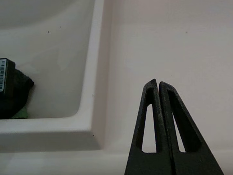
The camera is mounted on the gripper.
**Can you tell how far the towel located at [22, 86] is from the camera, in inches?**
Somewhere near 13 in.

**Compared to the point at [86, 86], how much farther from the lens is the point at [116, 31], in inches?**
About 5 in.

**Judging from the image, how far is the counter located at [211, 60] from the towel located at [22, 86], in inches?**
Just about 11 in.

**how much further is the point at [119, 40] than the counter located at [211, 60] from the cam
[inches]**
by 2 in

